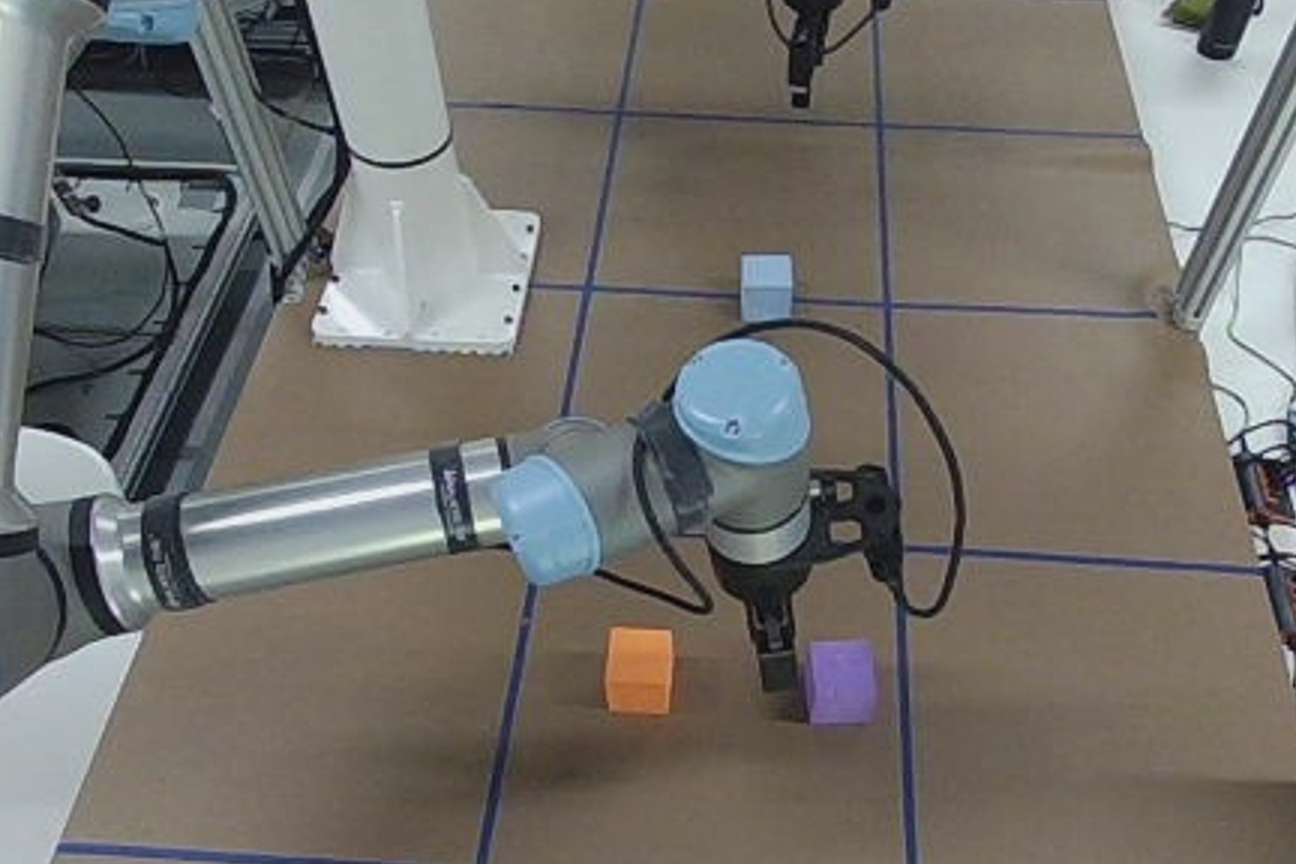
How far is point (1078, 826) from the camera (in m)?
1.049
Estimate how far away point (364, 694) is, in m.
1.125
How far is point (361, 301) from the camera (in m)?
1.438
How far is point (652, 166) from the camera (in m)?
1.630
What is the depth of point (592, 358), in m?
1.400
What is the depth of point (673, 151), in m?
1.653
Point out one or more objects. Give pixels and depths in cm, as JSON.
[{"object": "purple foam block", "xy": [841, 673], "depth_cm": 107.2}, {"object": "small electronics board", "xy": [1291, 562], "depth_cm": 129.9}]
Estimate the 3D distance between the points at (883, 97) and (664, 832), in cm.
124.1
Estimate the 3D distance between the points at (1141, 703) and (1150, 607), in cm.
12.1
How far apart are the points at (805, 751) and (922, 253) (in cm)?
77.4
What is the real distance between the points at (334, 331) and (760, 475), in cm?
93.2
